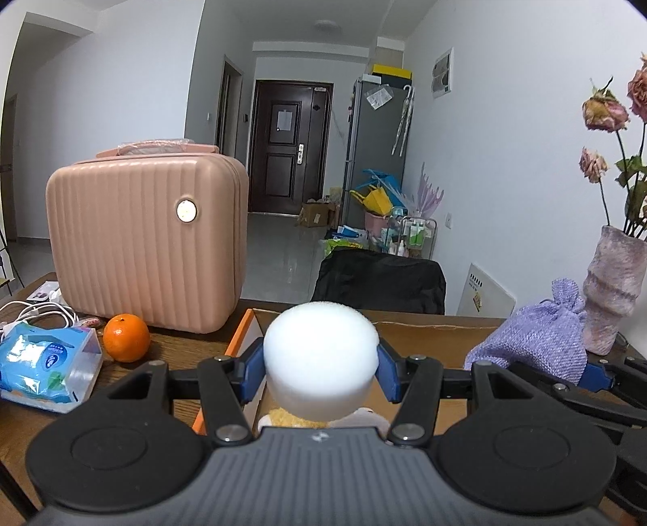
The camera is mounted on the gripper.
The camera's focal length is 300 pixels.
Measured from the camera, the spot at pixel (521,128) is 933 mm away.
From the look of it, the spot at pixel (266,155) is 4253 mm from the camera.
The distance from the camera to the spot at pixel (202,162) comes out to 295 mm.
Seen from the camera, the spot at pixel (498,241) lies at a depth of 1147 mm.
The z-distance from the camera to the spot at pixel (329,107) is 3989 mm.
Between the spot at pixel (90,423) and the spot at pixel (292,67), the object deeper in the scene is the spot at pixel (292,67).
